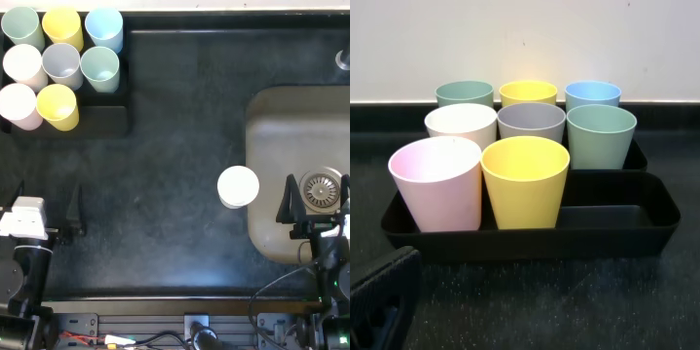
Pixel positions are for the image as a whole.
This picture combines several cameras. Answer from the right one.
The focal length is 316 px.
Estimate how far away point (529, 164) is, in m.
0.30
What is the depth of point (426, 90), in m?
0.48
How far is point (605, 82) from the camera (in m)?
0.44
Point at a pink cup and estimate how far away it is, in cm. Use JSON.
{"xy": [437, 182], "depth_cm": 23.7}
